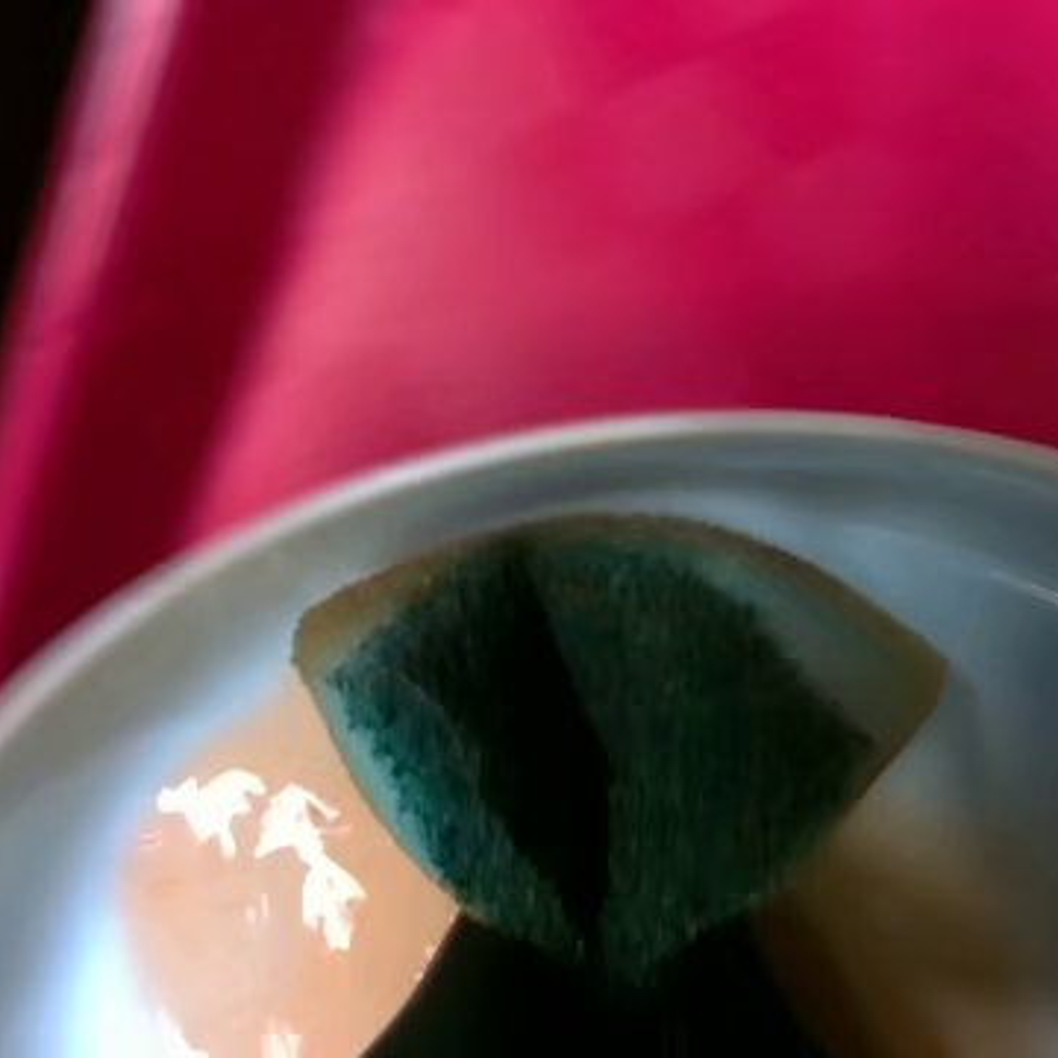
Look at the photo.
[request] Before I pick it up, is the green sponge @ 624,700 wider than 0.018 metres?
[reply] Yep.
